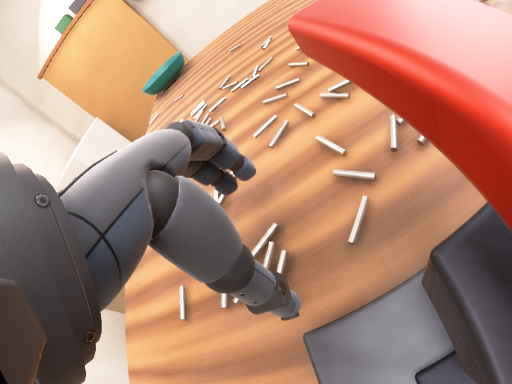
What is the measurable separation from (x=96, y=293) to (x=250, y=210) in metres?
0.182

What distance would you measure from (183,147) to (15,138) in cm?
221.3

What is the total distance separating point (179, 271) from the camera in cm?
24.1

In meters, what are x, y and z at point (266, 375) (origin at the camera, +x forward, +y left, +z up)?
(0.135, -0.007, -0.131)

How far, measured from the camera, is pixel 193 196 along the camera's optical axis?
0.242 ft

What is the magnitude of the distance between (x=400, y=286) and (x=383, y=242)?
0.167 feet

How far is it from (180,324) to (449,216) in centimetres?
24.6

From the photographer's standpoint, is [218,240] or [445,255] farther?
[218,240]

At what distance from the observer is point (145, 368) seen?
0.197m

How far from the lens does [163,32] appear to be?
57.53 inches

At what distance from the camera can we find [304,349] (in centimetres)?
13.2

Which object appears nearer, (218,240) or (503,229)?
(503,229)

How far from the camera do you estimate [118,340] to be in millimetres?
1186

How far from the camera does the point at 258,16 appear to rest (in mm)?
605

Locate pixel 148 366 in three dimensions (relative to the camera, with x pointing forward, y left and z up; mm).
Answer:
(196, 120, -195)

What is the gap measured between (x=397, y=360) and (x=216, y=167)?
160mm

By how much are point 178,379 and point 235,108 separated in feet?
1.164

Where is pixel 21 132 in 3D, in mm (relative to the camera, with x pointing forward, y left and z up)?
(1240, 1943, 493)

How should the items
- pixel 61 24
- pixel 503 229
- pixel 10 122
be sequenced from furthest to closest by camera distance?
pixel 10 122, pixel 61 24, pixel 503 229

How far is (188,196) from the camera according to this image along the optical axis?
7.2 cm

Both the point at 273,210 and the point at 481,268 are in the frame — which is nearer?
the point at 481,268

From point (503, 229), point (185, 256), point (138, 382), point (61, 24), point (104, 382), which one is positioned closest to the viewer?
point (503, 229)

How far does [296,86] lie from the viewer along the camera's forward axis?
28.2 centimetres
